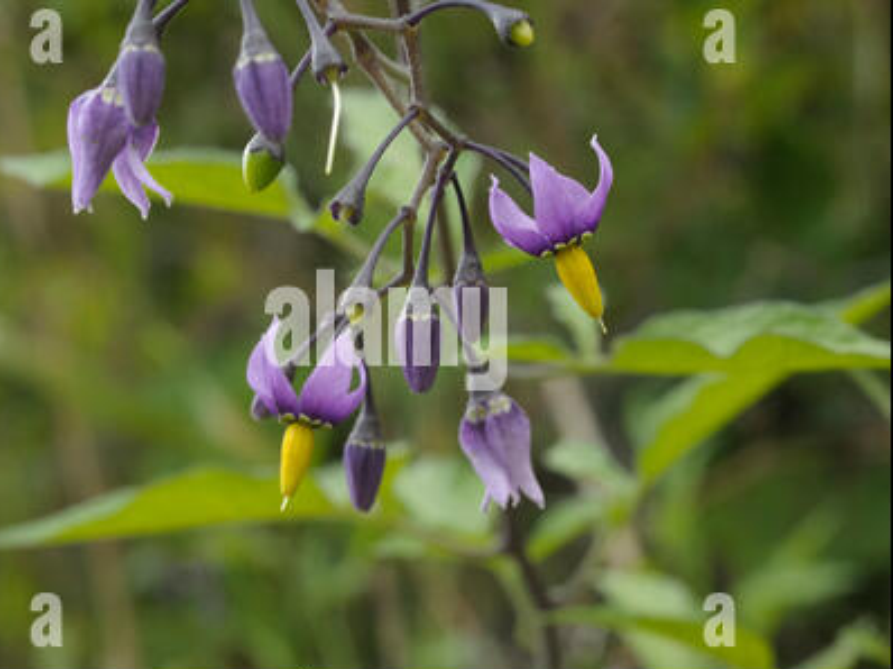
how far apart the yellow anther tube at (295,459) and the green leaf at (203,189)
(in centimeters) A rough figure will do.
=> 4 cm
